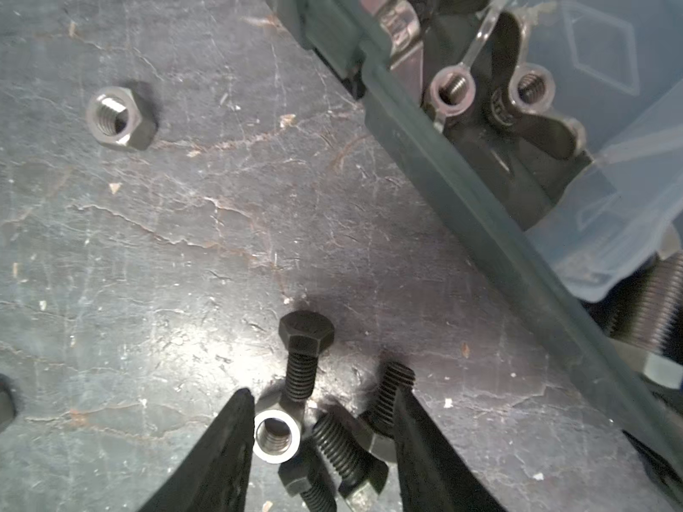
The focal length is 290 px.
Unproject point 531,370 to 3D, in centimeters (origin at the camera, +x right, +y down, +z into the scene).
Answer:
(8.7, 4.9, 14.0)

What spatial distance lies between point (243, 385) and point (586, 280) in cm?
13.8

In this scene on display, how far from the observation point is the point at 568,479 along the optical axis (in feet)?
0.473

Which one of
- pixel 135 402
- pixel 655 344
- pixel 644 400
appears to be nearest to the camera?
pixel 644 400

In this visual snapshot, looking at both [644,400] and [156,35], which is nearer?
[644,400]

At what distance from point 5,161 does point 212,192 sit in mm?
106

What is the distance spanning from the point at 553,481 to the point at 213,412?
16.4 cm

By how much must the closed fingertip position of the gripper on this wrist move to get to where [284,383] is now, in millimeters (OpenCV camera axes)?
(-19, 7, 34)

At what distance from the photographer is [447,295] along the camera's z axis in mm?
136

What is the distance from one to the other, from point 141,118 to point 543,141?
0.548 ft

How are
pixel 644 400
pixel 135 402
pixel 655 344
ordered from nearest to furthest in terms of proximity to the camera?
pixel 644 400, pixel 655 344, pixel 135 402

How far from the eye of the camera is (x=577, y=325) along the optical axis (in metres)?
0.089

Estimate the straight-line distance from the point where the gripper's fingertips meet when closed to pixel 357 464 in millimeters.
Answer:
49

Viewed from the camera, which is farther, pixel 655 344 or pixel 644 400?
pixel 655 344

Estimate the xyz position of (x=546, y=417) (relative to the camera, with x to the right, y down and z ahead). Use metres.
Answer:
(0.094, 0.069, 0.142)

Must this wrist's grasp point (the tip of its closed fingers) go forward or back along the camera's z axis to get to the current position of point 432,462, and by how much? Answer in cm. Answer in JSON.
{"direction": "back", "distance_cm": 3.1}

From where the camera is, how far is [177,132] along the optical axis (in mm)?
129

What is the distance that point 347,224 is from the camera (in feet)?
0.437

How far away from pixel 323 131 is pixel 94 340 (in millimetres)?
149

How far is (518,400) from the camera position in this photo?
14.1 centimetres

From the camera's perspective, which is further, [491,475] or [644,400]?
[491,475]

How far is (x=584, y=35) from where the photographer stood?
9.5 cm

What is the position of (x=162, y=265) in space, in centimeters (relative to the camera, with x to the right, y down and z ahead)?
(-8.7, 0.4, 13.4)

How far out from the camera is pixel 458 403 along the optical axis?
0.141 metres

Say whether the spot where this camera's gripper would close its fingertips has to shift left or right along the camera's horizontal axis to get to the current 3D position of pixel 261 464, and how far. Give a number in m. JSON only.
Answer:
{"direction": "left", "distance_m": 0.032}

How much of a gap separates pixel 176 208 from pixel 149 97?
50mm

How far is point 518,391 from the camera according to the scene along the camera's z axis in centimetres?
14.1
